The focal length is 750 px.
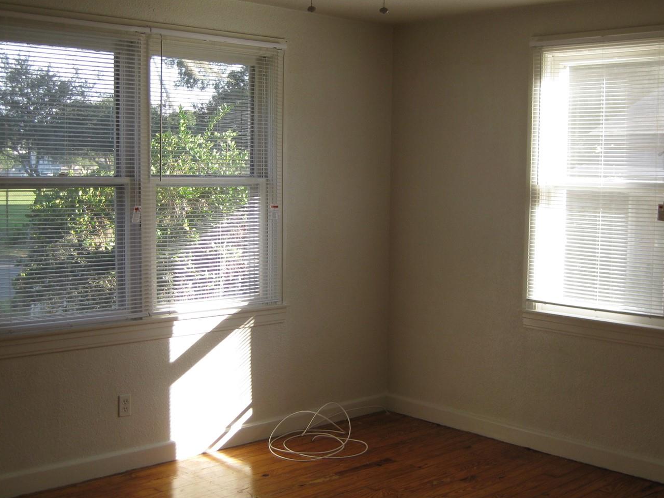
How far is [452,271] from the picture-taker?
459 cm

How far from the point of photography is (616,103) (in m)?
3.84

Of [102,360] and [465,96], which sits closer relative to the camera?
[102,360]

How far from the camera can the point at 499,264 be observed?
4.36 meters

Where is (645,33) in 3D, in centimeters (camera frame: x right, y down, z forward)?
(157, -108, 369)

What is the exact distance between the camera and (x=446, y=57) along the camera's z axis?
14.9 ft

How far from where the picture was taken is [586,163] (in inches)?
157

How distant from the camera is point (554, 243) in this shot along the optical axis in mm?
4124

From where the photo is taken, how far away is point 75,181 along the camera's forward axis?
3622mm

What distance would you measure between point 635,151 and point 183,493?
9.33 ft

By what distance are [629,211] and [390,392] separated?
2.01m

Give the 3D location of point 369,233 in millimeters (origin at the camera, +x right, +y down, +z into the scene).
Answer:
(241, -102, 4824)

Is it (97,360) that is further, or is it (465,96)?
(465,96)

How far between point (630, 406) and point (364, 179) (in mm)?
2065

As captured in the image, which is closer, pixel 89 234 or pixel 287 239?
pixel 89 234

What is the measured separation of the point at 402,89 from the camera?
15.8 ft

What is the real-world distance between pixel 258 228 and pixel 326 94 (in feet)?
3.07

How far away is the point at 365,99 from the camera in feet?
15.5

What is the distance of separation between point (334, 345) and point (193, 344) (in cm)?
99

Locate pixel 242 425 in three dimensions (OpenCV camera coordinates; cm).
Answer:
(-52, 102, 433)

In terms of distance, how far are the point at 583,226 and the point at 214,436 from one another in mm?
2351
